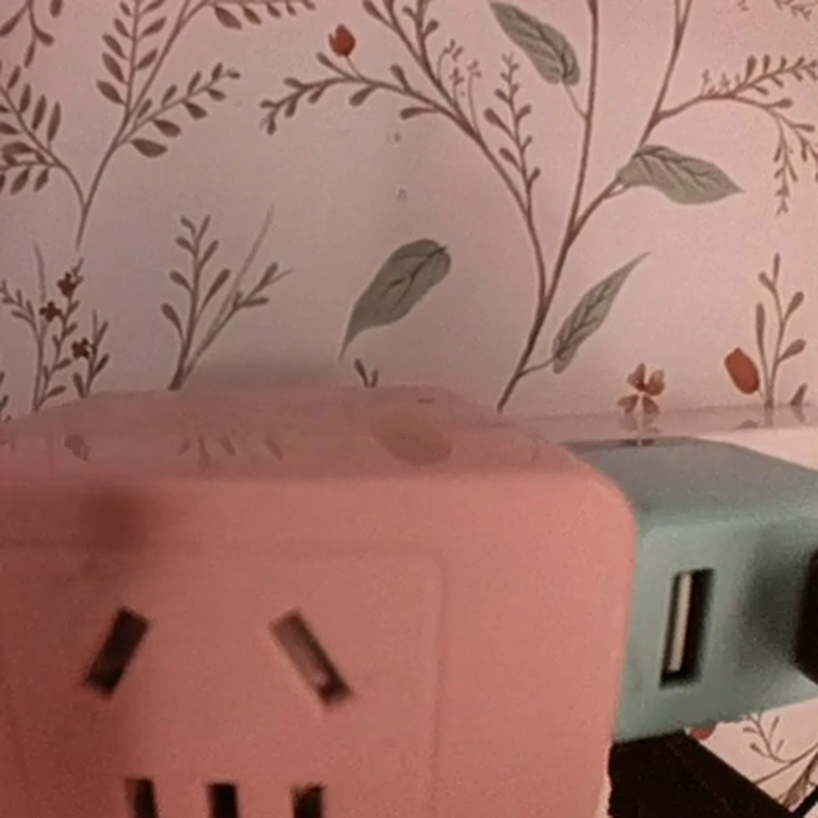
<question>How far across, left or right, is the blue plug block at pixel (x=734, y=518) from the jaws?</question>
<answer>1.6 in right</answer>
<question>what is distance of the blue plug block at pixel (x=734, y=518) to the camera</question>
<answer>2.3 in</answer>
